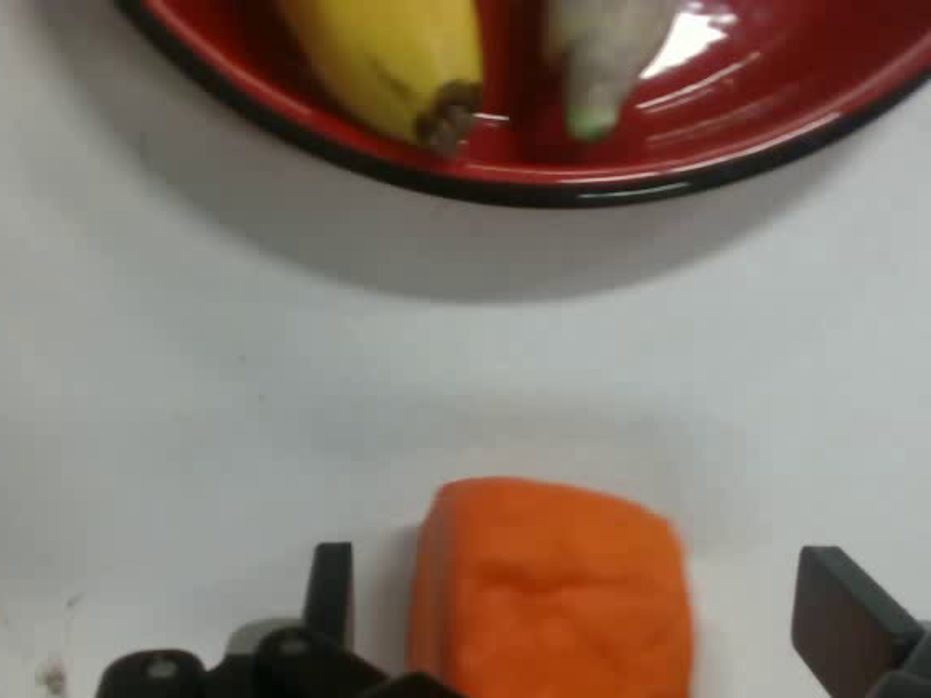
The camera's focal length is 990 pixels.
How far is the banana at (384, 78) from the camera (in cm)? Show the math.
Actual span ≈ 3.3 cm
Edge pixels: (320, 78), (481, 78)
Span in the image = 481 - 320 = 161 px
Depth = focal length · actual span / span in the image = 990 · 3.3 / 161 = 20.3 cm
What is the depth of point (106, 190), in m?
0.240
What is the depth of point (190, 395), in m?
0.236
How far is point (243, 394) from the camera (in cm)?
23.6
